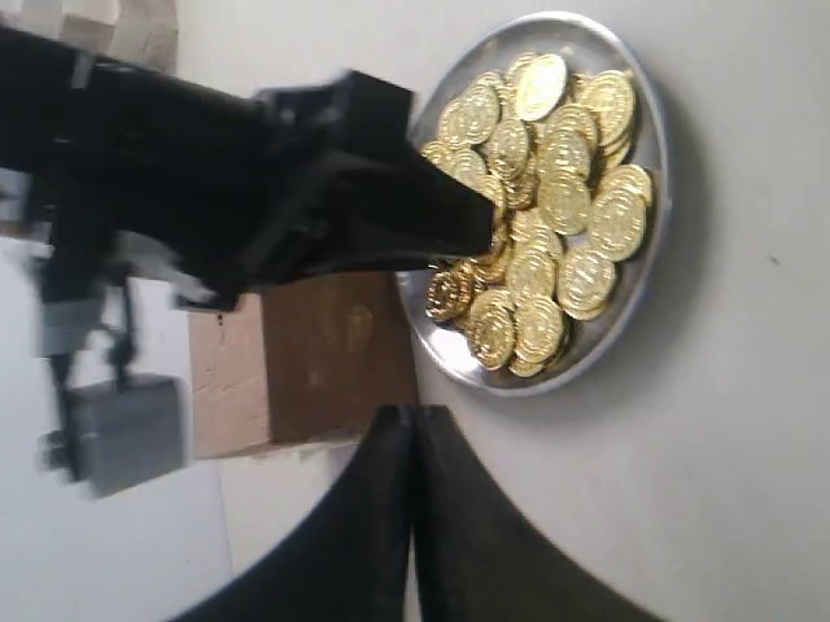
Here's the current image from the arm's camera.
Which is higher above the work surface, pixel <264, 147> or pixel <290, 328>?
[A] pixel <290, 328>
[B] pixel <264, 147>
B

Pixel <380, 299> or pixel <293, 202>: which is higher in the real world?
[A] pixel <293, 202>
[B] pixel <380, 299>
A

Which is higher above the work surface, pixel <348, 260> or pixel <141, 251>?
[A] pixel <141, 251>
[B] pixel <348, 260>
A

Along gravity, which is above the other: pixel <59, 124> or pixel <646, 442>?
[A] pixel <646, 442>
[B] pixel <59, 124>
B

